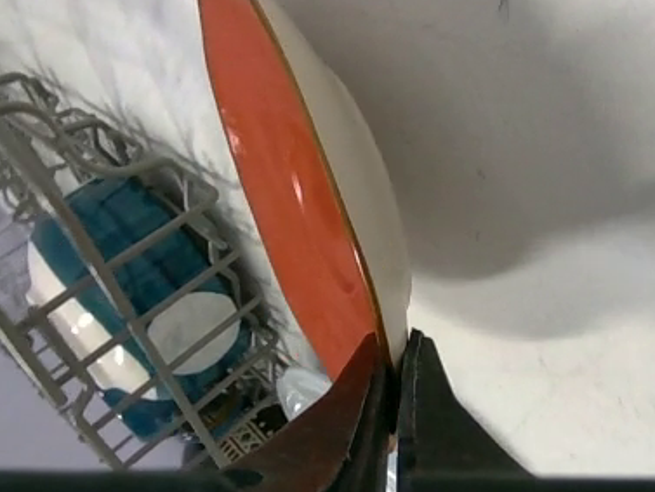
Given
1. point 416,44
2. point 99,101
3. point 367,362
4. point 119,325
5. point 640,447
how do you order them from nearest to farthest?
point 367,362 < point 416,44 < point 640,447 < point 119,325 < point 99,101

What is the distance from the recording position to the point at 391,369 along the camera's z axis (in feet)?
0.40

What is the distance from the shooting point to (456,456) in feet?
0.26

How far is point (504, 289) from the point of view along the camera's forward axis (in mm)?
176

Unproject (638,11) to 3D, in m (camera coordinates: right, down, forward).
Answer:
(0.050, -0.038, 0.105)

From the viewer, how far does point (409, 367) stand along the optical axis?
11.9 centimetres

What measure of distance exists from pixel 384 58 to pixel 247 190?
64 mm

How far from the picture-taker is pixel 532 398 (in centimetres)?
19.7

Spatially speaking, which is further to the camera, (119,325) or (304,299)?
(119,325)

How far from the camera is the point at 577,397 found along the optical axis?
17.9 centimetres

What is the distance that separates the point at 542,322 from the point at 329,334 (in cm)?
6.1

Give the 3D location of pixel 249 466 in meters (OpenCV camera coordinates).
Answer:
(-0.009, 0.026, 0.080)

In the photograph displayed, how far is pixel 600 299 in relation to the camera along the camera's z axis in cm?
15.0

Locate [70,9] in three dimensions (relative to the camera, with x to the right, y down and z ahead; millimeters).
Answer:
(-104, -96, 297)

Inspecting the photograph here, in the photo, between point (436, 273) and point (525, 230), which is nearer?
point (525, 230)

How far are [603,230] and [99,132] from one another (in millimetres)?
273

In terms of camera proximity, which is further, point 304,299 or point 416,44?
point 304,299

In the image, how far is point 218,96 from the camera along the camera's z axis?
0.19 metres

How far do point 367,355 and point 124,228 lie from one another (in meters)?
0.20

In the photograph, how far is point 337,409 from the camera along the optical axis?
0.326 ft

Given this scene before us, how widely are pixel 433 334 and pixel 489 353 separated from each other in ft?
0.08

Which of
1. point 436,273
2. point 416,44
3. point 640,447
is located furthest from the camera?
point 436,273

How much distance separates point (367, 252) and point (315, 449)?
0.05m
